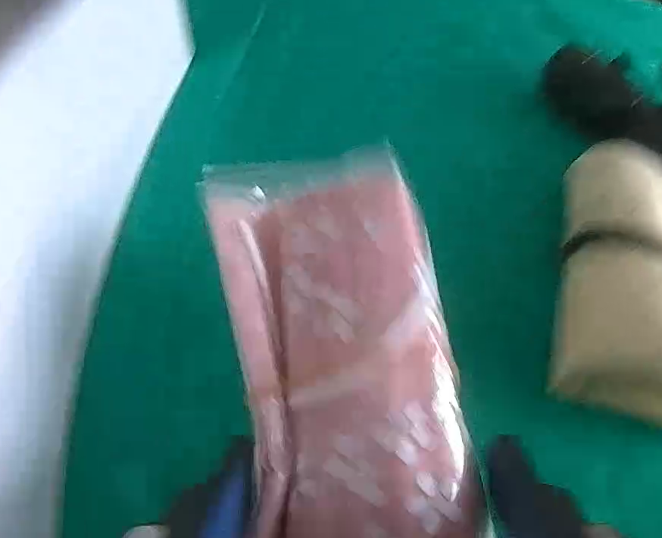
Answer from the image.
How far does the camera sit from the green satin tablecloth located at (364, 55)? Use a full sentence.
Relative to the camera, the green satin tablecloth located at (364, 55) sits at a depth of 10.5 inches.
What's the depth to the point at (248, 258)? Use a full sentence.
Seen from the camera, the point at (248, 258) lies at a depth of 4.8 inches.
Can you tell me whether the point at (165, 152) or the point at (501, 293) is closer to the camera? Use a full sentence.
Of the point at (165, 152) and the point at (501, 293), the one in front from the camera's view is the point at (501, 293).
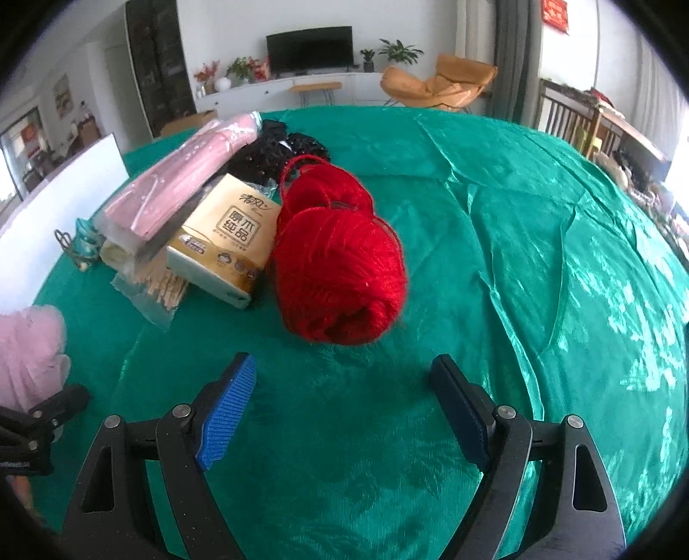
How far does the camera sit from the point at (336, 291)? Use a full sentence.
Relative to the camera, the point at (336, 291) sits at a depth of 3.8 inches.
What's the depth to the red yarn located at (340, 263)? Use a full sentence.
Seen from the camera, the red yarn located at (340, 263) lies at a depth of 3.8 inches.
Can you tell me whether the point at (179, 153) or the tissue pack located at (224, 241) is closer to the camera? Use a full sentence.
Of the point at (179, 153) and the tissue pack located at (224, 241), the one in front from the camera's view is the tissue pack located at (224, 241).
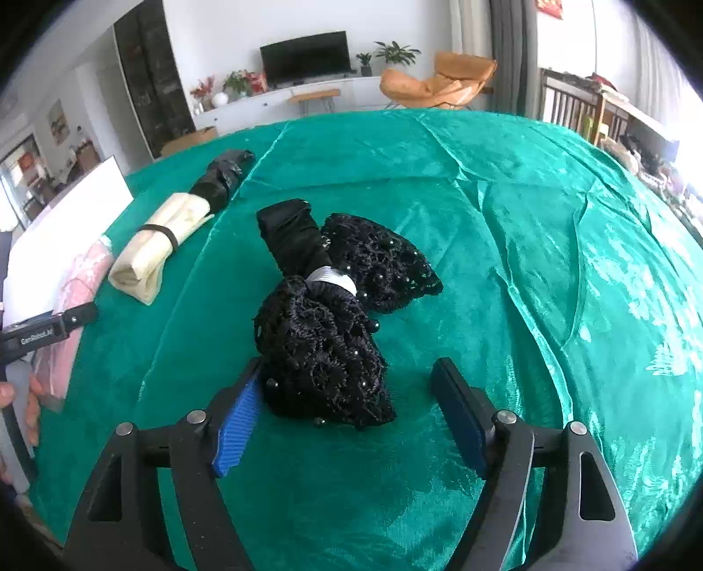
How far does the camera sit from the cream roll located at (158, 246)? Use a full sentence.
Relative to the camera, the cream roll located at (158, 246) sits at a depth of 7.0 inches.
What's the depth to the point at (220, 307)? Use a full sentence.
Seen from the camera, the point at (220, 307) lies at a depth of 6.2 inches.
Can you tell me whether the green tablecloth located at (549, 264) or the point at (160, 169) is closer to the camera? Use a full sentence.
Of the green tablecloth located at (549, 264) and the point at (160, 169), the one in front from the camera's view is the green tablecloth located at (549, 264).
